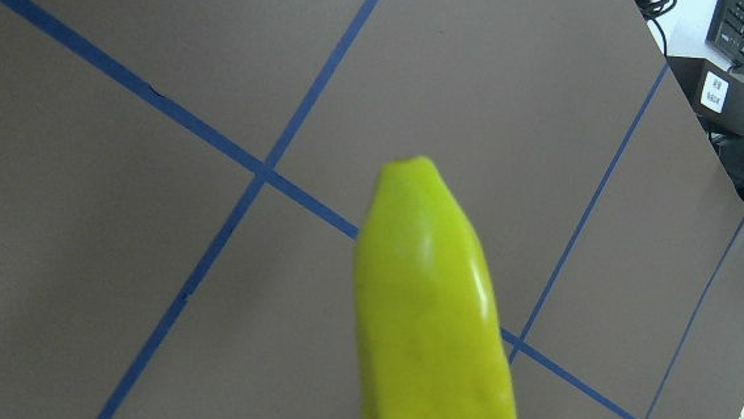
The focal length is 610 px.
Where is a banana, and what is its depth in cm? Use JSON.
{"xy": [440, 410], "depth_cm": 13.4}
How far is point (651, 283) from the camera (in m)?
0.87
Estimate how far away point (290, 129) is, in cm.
45.9
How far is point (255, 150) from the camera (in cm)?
44.4
